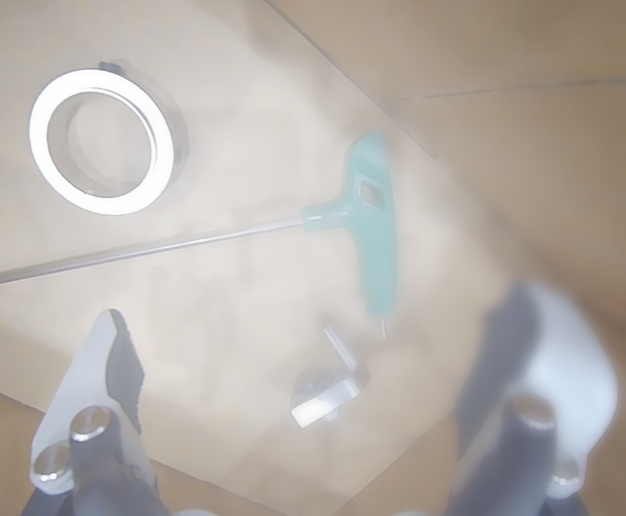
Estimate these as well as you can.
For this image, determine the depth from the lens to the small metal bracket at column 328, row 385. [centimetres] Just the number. 17.5
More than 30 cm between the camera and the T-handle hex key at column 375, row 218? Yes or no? no
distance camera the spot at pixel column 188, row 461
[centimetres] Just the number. 20.9
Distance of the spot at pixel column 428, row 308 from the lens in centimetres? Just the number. 19.2
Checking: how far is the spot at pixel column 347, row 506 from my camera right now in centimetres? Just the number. 23.5
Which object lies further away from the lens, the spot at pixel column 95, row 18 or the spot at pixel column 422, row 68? spot at pixel column 95, row 18
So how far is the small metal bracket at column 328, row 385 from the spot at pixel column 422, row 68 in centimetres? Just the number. 13.4
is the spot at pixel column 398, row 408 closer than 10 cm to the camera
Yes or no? no
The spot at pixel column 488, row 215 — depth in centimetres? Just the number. 18.0
